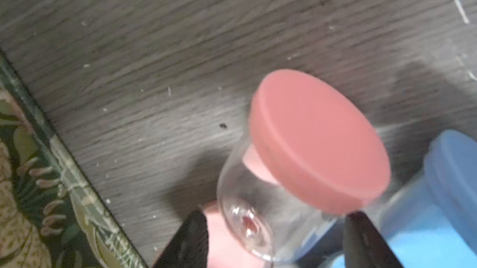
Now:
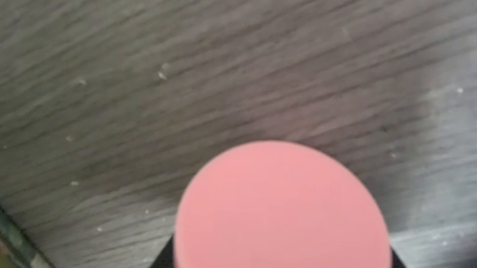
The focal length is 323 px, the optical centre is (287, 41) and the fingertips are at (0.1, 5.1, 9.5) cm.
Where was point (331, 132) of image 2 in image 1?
[282, 8]
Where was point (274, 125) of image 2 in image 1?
[239, 3]
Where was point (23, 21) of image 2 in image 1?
out of view
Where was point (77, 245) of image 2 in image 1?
[86, 126]
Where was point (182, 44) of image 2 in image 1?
out of view
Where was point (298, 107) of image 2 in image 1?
out of view
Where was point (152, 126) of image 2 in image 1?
[146, 9]
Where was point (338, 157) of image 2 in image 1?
[288, 31]
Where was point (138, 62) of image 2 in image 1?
out of view
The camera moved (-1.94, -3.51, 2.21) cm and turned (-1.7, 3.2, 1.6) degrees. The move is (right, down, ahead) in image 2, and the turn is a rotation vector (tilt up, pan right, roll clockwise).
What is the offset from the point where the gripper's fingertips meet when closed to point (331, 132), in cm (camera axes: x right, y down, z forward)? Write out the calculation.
In image 1: (282, 8)
Lens distortion: small
Corrected for the turn = (282, 8) rotated by (1.7, -3.2, -1.6) degrees = (263, -1)
Parallax in y = -1 - 132 = -133 px
Pixels from centre = -1 - 41 = -42 px
Depth = (focal length · move down - pixels from centre · move ahead) / parallax = (323 · (-3.51) - (-42) · 2.21) / (-133) = (-1133.73 - (-92.82)) / (-133) = -1040.91 / (-133) = 7.8 cm
Right of the camera = (x - centre x) · depth / focal length = (331 - 287) · 7.8 / 323 = 1.1 cm
Down from the camera = (y - centre y) · depth / focal length = (132 - 41) · 7.8 / 323 = 2.2 cm
From the fingertips = (right, down, depth) - fingertips = (1.1, 2.2, 7.8) - (0.1, 5.1, 9.5) = (1.0, -2.9, -1.7) cm
Is that point where the fingertips would close? no
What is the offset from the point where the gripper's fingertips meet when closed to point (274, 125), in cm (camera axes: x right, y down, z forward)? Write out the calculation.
In image 1: (239, 3)
Lens distortion: small
Corrected for the turn = (239, 3) rotated by (1.7, -3.2, -1.6) degrees = (219, -6)
Parallax in y = -6 - 125 = -131 px
Pixels from centre = -6 - 41 = -47 px
Depth = (focal length · move down - pixels from centre · move ahead) / parallax = (323 · (-3.51) - (-47) · 2.21) / (-131) = (-1133.73 - (-103.87)) / (-131) = -1029.86 / (-131) = 7.9 cm
Right of the camera = (x - centre x) · depth / focal length = (274 - 287) · 7.9 / 323 = -0.3 cm
Down from the camera = (y - centre y) · depth / focal length = (125 - 41) · 7.9 / 323 = 2.1 cm
From the fingertips = (right, down, depth) - fingertips = (-0.3, 2.1, 7.9) - (0.1, 5.1, 9.5) = (-0.4, -3.0, -1.6) cm
Is that point where the fingertips would close? no
